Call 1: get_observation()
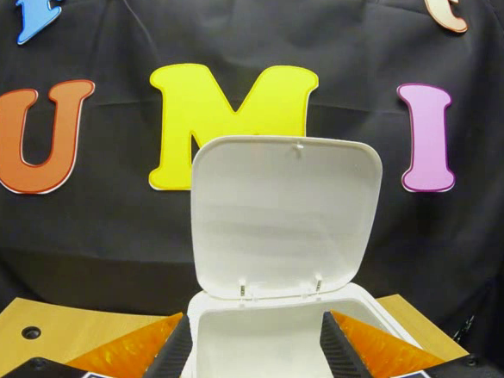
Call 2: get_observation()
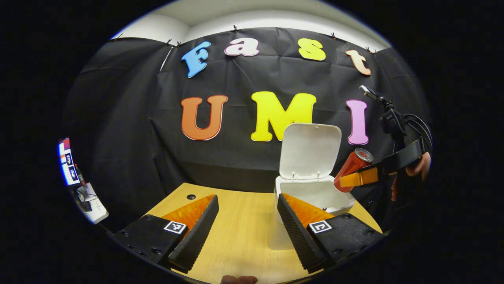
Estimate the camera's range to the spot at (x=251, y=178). Close to 67.4 centimeters.
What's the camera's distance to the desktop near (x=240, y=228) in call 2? 41.5 centimeters from the camera.
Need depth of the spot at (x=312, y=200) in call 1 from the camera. 26.6 centimeters from the camera.
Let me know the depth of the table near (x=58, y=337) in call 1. Close to 40.9 centimeters.
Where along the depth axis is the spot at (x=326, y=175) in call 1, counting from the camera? Close to 26.1 centimeters.
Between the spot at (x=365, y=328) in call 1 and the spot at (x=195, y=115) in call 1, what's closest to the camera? The spot at (x=365, y=328) in call 1 is nearer the lens.
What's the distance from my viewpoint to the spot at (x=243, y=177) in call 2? Approximately 67.4 centimeters.
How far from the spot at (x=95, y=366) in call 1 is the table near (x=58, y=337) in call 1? ~57.8 centimeters
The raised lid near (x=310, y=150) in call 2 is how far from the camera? I'd say 34.1 centimeters.
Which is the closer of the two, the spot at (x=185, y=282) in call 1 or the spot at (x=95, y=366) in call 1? Should be the spot at (x=95, y=366) in call 1.
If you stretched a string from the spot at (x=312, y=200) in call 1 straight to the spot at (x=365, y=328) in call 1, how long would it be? ~16.8 centimeters
